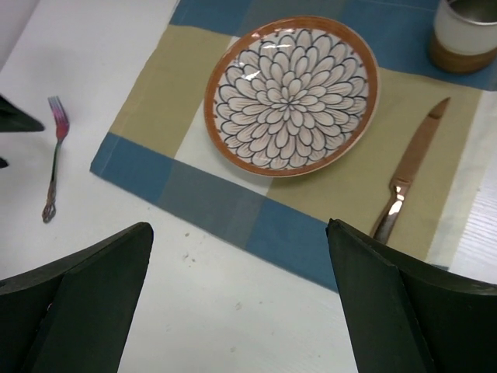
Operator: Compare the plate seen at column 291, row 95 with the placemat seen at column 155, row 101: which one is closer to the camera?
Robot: The plate.
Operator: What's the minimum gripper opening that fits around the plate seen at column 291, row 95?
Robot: About 202 mm.
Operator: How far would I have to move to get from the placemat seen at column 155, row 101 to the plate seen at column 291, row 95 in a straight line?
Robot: About 202 mm.
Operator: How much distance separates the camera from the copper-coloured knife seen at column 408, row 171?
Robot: About 322 mm.
